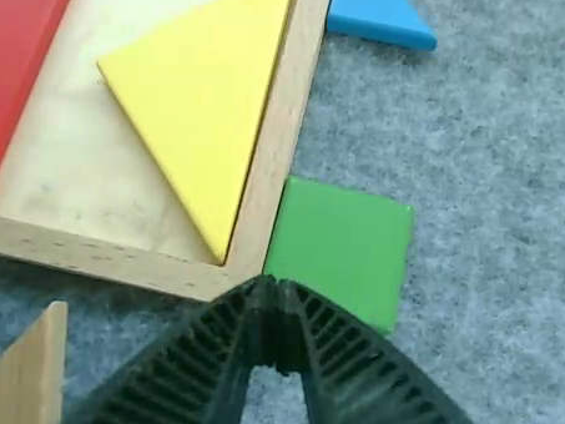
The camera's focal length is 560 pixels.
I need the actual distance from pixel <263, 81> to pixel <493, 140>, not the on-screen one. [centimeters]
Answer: ~7.1 centimeters
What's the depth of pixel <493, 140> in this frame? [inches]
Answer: ~6.5 inches
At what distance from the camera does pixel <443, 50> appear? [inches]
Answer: ~6.9 inches
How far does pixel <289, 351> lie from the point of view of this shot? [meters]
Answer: ~0.109 meters
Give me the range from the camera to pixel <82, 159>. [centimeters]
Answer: ~16.3 centimeters
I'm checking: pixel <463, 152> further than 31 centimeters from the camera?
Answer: no
